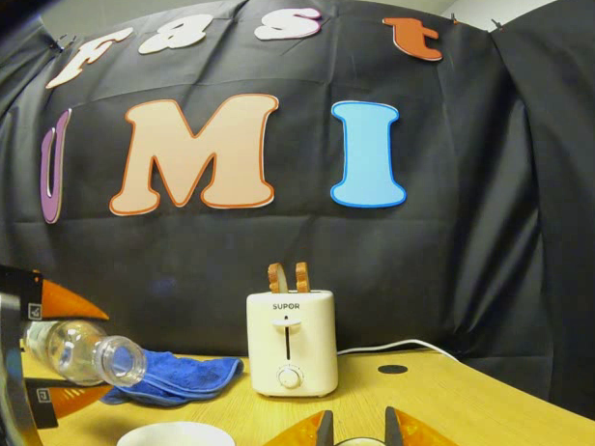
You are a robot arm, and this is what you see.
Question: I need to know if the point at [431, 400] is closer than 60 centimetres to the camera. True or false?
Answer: true

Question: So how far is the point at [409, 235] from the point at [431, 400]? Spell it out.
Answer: forty-two centimetres

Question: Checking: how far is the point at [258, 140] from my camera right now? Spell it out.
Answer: seventy centimetres

